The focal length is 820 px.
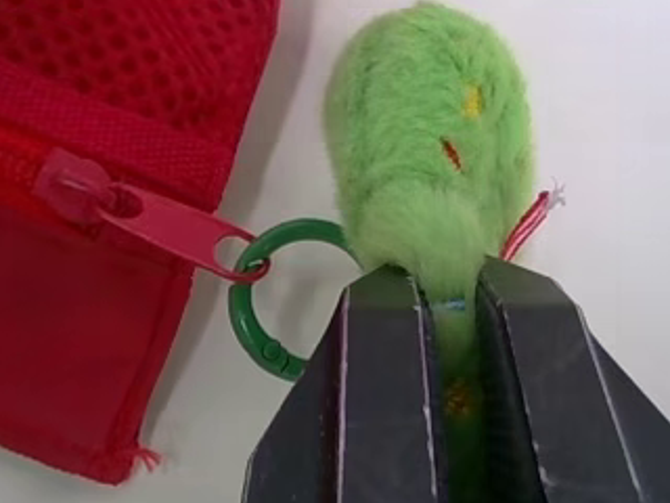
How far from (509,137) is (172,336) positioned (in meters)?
0.056

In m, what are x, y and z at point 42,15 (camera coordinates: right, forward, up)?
(-0.045, 0.126, 0.037)

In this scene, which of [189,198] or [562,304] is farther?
[189,198]

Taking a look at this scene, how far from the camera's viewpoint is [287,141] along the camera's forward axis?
5.29 inches

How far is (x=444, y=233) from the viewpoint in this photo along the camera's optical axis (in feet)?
0.306

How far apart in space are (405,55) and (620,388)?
56 millimetres

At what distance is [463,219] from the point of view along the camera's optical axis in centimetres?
9.6

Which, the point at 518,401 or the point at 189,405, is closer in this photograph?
the point at 518,401

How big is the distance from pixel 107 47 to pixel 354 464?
0.088 meters

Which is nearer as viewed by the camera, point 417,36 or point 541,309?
point 541,309

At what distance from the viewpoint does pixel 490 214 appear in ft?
0.338

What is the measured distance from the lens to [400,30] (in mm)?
108

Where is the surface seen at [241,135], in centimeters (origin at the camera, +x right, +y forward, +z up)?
(-1.5, 13.2, 1.9)

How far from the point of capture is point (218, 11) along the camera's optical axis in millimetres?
138

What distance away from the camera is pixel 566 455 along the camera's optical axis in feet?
0.206

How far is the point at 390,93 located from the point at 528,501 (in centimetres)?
6.0

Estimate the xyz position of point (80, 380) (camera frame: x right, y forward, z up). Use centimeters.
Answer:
(-3.6, 11.5, -1.8)

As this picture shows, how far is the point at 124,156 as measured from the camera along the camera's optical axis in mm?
121

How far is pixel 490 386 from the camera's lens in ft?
0.246
